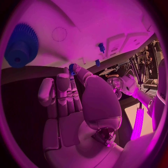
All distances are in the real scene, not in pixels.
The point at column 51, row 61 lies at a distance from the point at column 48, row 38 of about 6.0 centimetres.
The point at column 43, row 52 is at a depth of 6.2 centimetres.
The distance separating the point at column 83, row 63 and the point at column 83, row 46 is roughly 9.7 centimetres.
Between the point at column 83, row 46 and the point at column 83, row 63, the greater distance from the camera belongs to the point at column 83, row 63.
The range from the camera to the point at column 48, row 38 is 4.6 centimetres.
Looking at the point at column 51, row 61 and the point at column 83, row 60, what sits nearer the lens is the point at column 51, row 61.
